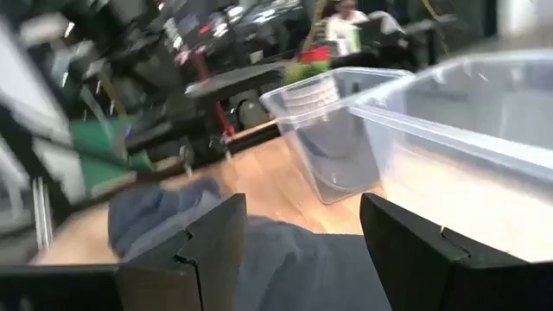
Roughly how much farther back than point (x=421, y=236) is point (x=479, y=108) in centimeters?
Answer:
29.3cm
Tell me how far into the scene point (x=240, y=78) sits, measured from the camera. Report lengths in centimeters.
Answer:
128.2cm
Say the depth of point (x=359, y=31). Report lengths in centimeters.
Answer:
272.0cm
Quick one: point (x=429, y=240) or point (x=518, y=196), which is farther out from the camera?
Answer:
Point (x=518, y=196)
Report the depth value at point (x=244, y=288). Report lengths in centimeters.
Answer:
20.4cm
